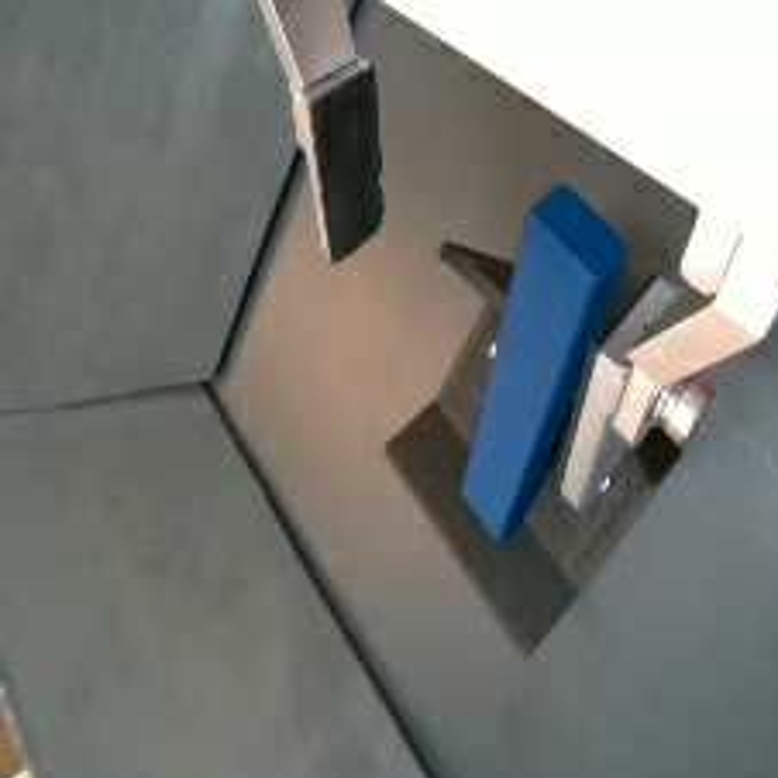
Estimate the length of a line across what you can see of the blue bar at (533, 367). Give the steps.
Real span ~ 14.6 cm
Edges: (482, 522), (587, 205)
Span in pixels = sqrt((587 - 482)**2 + (522 - 205)**2) = 334 px
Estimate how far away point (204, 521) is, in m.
0.416
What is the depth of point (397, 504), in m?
0.361
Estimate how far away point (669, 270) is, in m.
0.261
